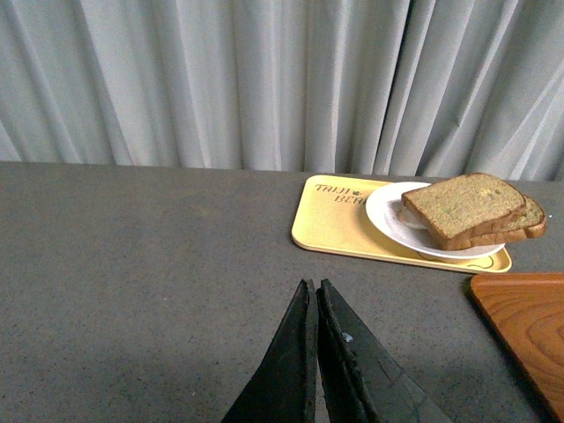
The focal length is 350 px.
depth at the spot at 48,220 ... 0.57 m
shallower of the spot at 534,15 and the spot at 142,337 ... the spot at 142,337
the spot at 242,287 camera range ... 0.44 m
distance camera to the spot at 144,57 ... 0.63 m
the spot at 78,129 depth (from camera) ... 0.71 m
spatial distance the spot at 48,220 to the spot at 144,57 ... 0.33 m
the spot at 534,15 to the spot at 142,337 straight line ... 0.72 m
